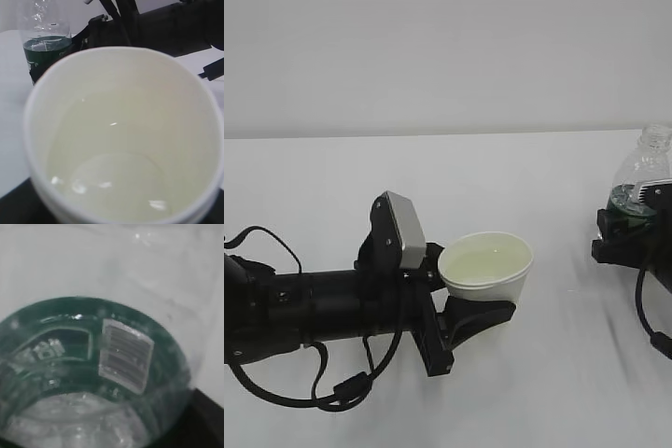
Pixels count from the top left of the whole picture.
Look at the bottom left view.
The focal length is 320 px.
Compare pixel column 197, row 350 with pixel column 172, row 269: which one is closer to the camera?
pixel column 197, row 350
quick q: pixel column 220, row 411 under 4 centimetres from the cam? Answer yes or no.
no
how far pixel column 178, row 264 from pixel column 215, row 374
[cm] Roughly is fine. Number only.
13
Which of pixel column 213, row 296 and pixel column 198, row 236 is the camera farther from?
pixel column 198, row 236
